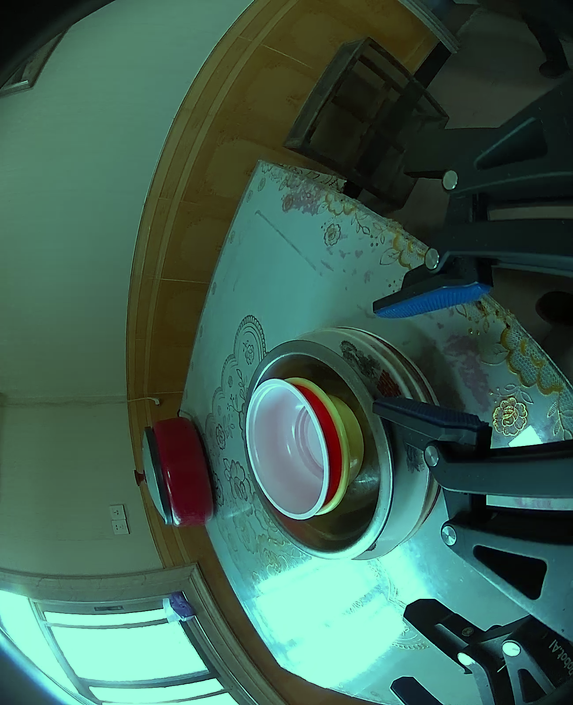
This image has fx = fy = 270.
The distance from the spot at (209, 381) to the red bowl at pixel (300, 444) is 41.3cm.
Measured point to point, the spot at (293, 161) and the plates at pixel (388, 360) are 127.9cm apart.
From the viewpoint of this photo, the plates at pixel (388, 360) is 16.9cm away.
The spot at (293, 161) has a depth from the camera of 103.8cm.
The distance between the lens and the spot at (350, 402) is 19.4cm.
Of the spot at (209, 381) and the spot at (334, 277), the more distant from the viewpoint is the spot at (209, 381).
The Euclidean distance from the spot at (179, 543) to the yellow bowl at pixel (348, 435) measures 148.1cm.
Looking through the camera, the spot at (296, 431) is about 24.2cm away.
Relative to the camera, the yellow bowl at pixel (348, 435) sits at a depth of 18.0cm.
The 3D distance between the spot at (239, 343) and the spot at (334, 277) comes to 23.6cm.
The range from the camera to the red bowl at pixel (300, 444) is 24.0cm.
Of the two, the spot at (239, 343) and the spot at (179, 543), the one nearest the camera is the spot at (239, 343).
